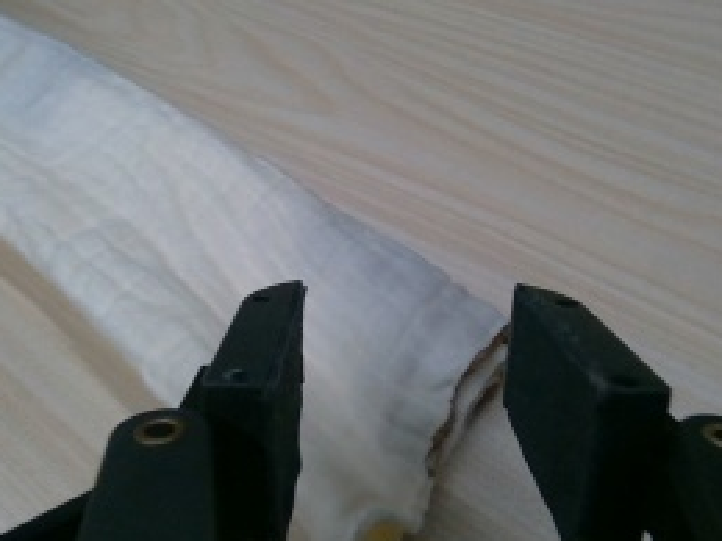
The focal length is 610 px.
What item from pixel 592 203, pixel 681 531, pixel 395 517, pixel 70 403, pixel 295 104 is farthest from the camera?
pixel 295 104

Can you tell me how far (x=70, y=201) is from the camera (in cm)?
17.7

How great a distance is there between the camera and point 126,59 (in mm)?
239

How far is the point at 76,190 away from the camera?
0.180 m

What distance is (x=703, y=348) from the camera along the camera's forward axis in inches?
6.13

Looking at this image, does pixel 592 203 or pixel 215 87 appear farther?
pixel 215 87

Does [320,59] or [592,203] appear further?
[320,59]

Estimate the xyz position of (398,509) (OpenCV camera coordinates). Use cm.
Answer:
(0.6, 3.9, 9.8)

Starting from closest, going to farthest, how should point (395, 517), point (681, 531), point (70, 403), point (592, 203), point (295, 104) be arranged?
point (681, 531) → point (395, 517) → point (70, 403) → point (592, 203) → point (295, 104)

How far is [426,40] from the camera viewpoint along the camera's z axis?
0.235m

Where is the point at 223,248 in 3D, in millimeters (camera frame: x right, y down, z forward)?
(-38, -6, 166)

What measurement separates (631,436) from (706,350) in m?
0.104

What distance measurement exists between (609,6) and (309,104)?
0.125 meters

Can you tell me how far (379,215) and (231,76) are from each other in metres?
0.089

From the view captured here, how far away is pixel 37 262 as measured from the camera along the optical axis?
0.163 metres

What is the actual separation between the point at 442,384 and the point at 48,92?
0.170 m

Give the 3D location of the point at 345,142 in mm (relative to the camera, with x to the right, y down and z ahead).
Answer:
(-5, -43, 205)

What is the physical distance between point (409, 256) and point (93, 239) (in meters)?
0.088

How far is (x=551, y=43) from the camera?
229 millimetres

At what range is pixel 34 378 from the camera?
0.527 feet

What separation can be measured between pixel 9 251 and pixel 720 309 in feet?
0.682

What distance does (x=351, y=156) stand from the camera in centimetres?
20.1

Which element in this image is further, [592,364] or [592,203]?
[592,203]
